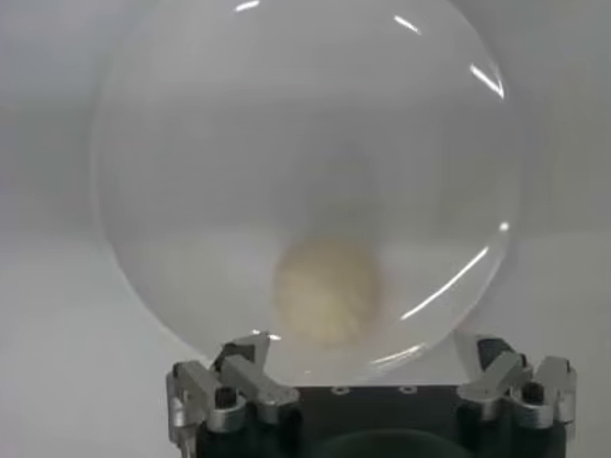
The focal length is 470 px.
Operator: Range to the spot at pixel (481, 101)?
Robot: I'd estimate 35.4cm.
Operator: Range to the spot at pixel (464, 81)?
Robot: I'd estimate 35.3cm.
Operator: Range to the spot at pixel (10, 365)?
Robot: I'd estimate 35.5cm.
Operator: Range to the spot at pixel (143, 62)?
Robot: I'd estimate 33.9cm.
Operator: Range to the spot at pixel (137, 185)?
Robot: I'd estimate 34.5cm.
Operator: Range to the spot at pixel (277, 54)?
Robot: I'd estimate 34.9cm.
